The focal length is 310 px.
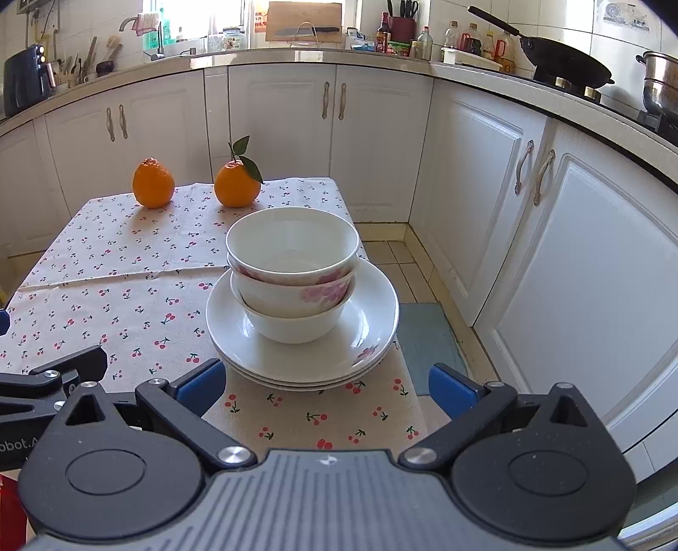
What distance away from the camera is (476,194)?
844mm

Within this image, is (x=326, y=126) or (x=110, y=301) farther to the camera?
(x=326, y=126)

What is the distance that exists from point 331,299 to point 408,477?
19.7 cm

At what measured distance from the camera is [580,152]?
0.44 m

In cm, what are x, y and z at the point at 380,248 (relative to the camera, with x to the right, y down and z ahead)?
(23.6, -19.2, 141.1)

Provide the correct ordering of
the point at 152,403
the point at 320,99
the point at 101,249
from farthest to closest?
the point at 320,99 → the point at 101,249 → the point at 152,403

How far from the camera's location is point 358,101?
39.79 inches

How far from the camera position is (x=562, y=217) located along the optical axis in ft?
1.74

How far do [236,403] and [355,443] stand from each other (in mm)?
109

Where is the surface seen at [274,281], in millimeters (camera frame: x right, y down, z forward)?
(-37, -6, 217)

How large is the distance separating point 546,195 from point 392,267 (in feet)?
2.59

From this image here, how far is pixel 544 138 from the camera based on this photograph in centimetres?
52.3

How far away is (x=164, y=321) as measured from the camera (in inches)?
12.61

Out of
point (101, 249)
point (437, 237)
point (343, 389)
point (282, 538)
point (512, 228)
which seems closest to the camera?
point (282, 538)

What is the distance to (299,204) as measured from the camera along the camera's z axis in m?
0.54

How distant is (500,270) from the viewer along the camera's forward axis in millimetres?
780

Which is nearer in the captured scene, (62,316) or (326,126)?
(62,316)

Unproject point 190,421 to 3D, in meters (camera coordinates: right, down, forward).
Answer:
(-0.034, 0.032, 0.067)

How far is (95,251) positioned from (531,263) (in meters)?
0.91

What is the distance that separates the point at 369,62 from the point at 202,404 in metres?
1.15

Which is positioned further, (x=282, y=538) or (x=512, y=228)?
(x=512, y=228)

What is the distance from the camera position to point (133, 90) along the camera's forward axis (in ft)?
2.69

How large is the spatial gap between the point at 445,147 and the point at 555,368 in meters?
0.81
